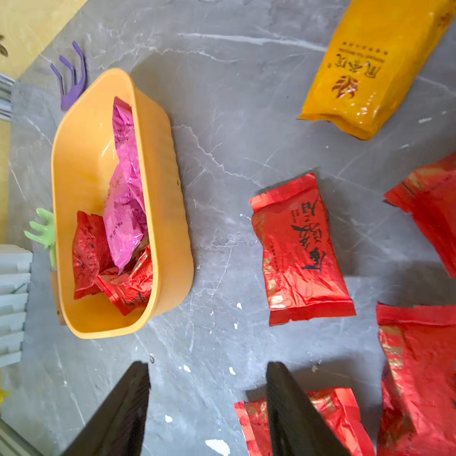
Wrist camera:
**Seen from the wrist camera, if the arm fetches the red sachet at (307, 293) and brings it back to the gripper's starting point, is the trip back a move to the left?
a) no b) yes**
b

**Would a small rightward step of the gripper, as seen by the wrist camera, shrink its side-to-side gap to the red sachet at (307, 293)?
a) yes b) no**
a

